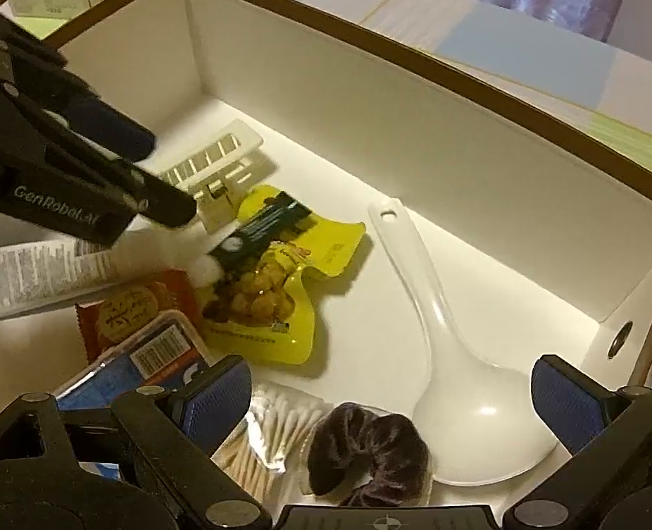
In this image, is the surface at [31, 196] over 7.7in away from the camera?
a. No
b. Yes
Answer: a
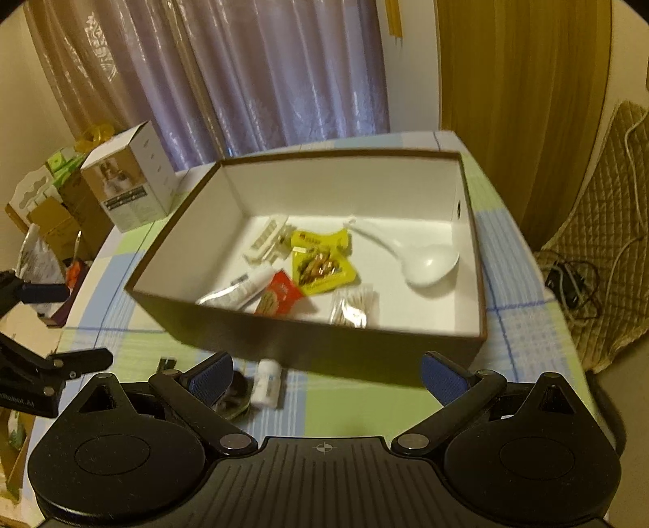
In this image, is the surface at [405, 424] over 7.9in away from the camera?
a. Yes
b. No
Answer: a
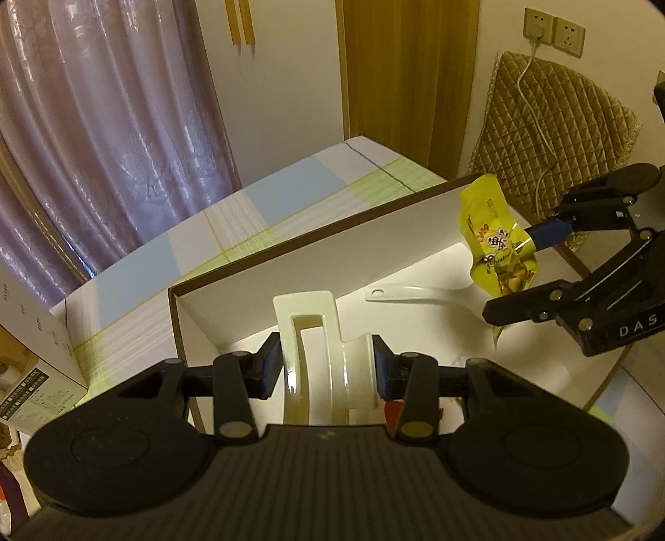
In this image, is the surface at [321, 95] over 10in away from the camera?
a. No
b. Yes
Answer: b
